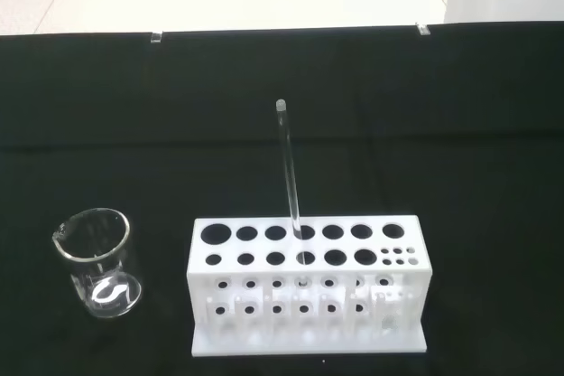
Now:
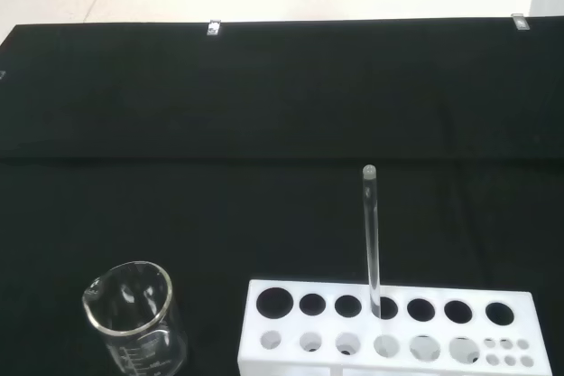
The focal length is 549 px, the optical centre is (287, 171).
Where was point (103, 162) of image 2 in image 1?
[59, 148]
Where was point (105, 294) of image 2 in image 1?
[71, 233]
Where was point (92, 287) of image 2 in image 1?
[60, 229]
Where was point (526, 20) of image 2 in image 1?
[428, 27]
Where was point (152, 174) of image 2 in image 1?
[105, 156]
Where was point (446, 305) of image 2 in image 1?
[352, 228]
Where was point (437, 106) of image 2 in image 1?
[353, 95]
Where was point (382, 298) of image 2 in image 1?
[302, 226]
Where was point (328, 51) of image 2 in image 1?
[260, 54]
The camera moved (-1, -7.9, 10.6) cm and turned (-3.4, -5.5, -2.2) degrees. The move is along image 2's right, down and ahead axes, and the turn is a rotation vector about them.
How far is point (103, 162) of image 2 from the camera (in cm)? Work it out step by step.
In image 1: (59, 148)
Lens distortion: small
With the camera's turn undone = (59, 148) rotated by (3.4, 5.5, 2.2) degrees = (119, 109)
Shift in y = 109 - 162 = -53 px
Pixels from centre = 109 - 171 = -62 px
Depth = (focal length * move down - pixels from centre * move ahead) / shift = (549 * (-7.9) - (-62) * 10.6) / (-53) = (-4337.1 - (-657.2)) / (-53) = -3679.9 / (-53) = 69.4 cm
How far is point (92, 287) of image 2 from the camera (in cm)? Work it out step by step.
In image 1: (60, 229)
Lens distortion: small
With the camera's turn undone = (60, 229) rotated by (3.4, 5.5, 2.2) degrees = (119, 187)
Shift in y = 187 - 287 = -100 px
Pixels from centre = 187 - 171 = 16 px
Depth = (focal length * move down - pixels from centre * move ahead) / shift = (549 * (-7.9) - 16 * 10.6) / (-100) = (-4337.1 - 169.6) / (-100) = -4506.7 / (-100) = 45.1 cm
